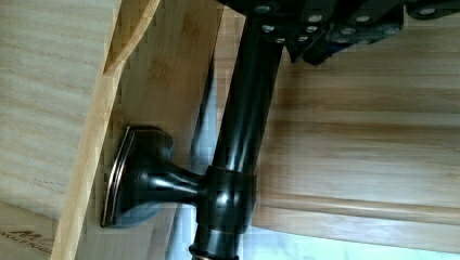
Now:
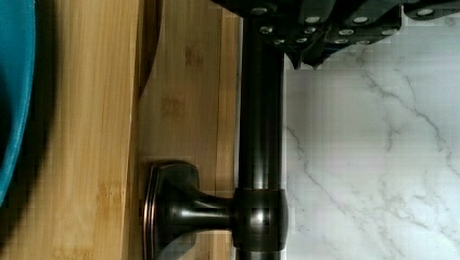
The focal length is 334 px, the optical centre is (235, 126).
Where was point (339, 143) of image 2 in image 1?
[57, 90]
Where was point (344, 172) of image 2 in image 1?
[56, 113]
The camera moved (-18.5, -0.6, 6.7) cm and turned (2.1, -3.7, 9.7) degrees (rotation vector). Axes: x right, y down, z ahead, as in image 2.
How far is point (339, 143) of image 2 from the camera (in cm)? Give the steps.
Match in image 1: (57, 90)
Lens distortion: small
Without the rotation = (57, 90) rotated by (-2.1, 3.7, -9.7) degrees = (82, 131)
Shift in x = 82 - 339 = -257 px
Pixels from centre = 82 - 235 = -153 px
Depth = (focal length * move right - pixels from centre * move ahead) / shift = (334 * (-18.5) - (-153) * 6.7) / (-257) = (-6179 - (-1025.1)) / (-257) = -5153.9 / (-257) = 20.1 cm
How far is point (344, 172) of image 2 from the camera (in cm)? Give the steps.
Match in image 1: (56, 113)
Lens distortion: small
Without the rotation = (56, 113) rotated by (-2.1, 3.7, -9.7) degrees = (84, 153)
Shift in x = 84 - 344 = -260 px
Pixels from centre = 84 - 235 = -151 px
Depth = (focal length * move right - pixels from centre * move ahead) / shift = (334 * (-18.5) - (-151) * 6.7) / (-260) = (-6179 - (-1011.7)) / (-260) = -5167.3 / (-260) = 19.9 cm
